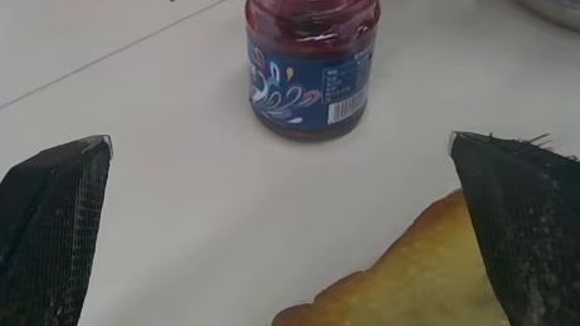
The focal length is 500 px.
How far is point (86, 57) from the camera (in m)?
0.292
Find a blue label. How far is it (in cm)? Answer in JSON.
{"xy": [310, 95], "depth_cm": 21.1}
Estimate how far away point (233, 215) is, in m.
0.207
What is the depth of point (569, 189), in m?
0.070
